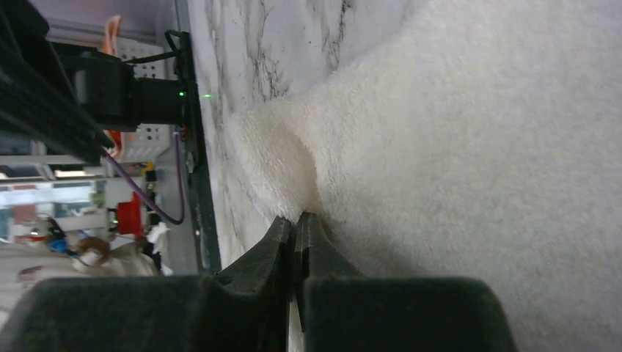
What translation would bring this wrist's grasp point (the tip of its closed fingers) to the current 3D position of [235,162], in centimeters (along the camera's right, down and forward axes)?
(-6.9, -3.4, 16.4)

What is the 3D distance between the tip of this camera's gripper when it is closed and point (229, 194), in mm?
205

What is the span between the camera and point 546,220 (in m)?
0.078

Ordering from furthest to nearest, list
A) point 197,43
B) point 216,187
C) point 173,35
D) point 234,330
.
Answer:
1. point 173,35
2. point 197,43
3. point 216,187
4. point 234,330

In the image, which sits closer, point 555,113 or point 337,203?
point 555,113

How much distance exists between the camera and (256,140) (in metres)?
0.141

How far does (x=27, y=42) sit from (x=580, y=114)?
20.9 centimetres

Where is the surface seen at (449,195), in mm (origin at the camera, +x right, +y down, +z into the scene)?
(42, 5, 97)

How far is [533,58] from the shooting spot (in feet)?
0.258

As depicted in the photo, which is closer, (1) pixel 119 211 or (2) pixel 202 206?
(2) pixel 202 206

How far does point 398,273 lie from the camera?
0.115 metres

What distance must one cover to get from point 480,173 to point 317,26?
0.436 feet

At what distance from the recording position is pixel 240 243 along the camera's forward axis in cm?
31.7

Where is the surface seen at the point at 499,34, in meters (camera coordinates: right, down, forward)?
(0.050, -0.038, 0.084)

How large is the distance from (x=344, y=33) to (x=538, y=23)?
10.0 centimetres

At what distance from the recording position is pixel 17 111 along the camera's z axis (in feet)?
0.333

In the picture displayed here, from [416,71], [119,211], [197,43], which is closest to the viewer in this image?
[416,71]

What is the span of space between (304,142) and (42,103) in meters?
0.096

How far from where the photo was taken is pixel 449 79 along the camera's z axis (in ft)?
0.311

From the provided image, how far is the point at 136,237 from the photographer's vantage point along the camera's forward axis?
1.102 meters

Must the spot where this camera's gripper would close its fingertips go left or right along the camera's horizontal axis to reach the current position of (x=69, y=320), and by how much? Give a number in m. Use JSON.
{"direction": "left", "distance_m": 0.017}

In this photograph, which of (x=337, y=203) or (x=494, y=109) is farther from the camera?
(x=337, y=203)

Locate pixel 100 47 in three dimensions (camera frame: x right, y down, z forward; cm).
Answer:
(-45.0, -27.6, 66.3)

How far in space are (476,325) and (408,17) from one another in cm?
12.7

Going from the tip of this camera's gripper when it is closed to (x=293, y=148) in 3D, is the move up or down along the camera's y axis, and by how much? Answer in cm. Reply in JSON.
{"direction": "up", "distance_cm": 3.2}

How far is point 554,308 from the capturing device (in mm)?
78
